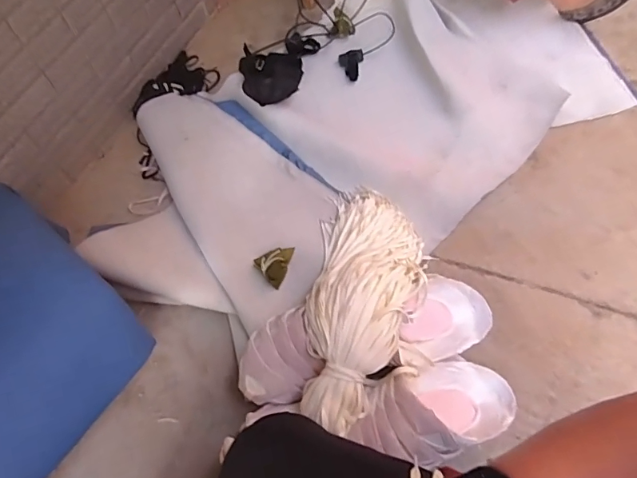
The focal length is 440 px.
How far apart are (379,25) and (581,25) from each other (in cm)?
57.4

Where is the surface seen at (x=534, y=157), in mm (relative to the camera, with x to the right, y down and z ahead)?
(525, -198, 1136)

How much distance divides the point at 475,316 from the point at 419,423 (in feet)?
0.784

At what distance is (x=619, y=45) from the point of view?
4.508 feet

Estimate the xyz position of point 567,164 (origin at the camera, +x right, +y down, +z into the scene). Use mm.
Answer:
(596, -180, 1126)

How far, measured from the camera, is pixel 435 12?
1300mm

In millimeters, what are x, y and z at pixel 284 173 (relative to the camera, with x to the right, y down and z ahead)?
(-83, -155, 1053)

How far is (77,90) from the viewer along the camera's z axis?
3.381 ft

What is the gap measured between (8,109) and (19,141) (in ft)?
0.247

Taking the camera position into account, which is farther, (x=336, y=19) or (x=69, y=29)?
(x=336, y=19)

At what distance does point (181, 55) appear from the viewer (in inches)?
53.43

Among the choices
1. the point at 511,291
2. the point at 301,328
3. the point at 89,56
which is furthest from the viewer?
the point at 89,56

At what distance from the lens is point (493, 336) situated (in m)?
0.905

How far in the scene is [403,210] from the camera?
41.71 inches

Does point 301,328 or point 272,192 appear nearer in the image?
point 301,328

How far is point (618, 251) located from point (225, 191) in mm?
852

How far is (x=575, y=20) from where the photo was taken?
1342 millimetres

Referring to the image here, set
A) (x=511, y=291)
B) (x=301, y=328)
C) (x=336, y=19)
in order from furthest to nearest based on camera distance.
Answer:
1. (x=336, y=19)
2. (x=511, y=291)
3. (x=301, y=328)

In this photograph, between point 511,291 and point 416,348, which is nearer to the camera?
point 416,348

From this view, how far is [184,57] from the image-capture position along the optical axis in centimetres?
136.3

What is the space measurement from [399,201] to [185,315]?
550mm

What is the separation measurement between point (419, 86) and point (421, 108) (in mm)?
75

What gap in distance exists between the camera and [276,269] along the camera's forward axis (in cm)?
88.4
